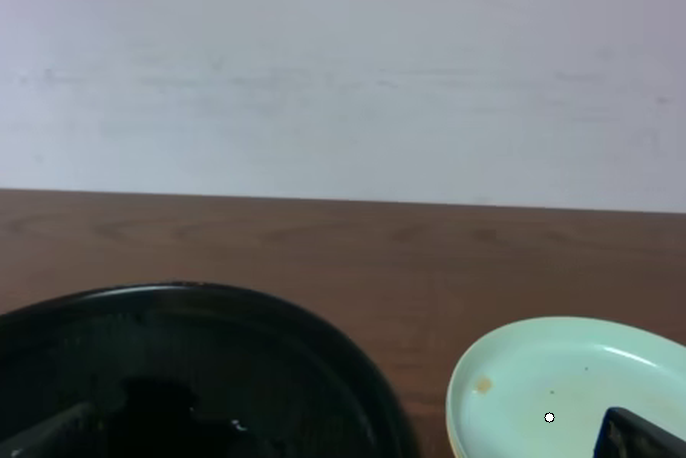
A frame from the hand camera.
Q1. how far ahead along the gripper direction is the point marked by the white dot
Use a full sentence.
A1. The forward offset of the point marked by the white dot from the gripper's fingertips along the gripper's pointing direction is 167 mm.

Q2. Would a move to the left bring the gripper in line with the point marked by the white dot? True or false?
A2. false

